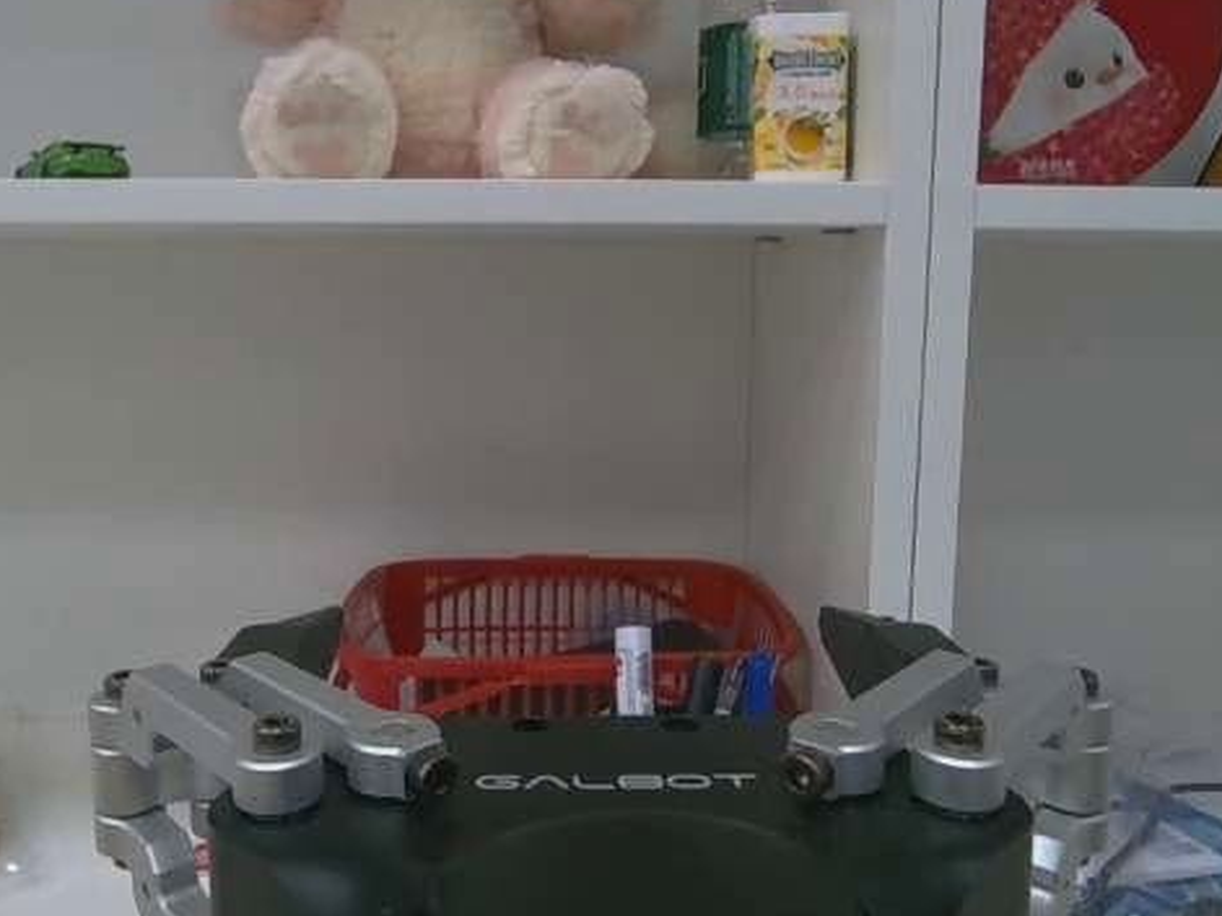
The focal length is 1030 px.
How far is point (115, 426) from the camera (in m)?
0.680
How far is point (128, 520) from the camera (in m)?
0.688
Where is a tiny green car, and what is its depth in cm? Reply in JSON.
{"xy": [76, 162], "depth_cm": 48.7}
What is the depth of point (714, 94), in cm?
52.4
